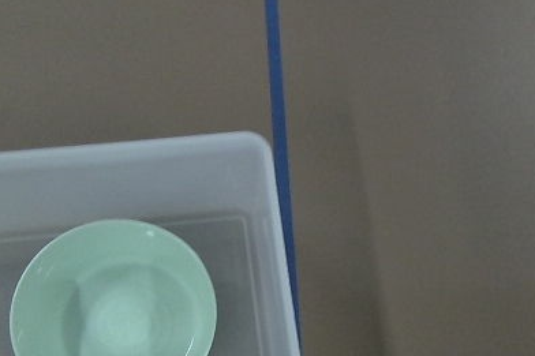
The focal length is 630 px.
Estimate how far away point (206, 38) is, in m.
0.477
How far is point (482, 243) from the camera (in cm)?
45.6
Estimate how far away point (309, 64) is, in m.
0.478
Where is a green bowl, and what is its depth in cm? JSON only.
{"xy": [115, 303], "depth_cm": 42.3}
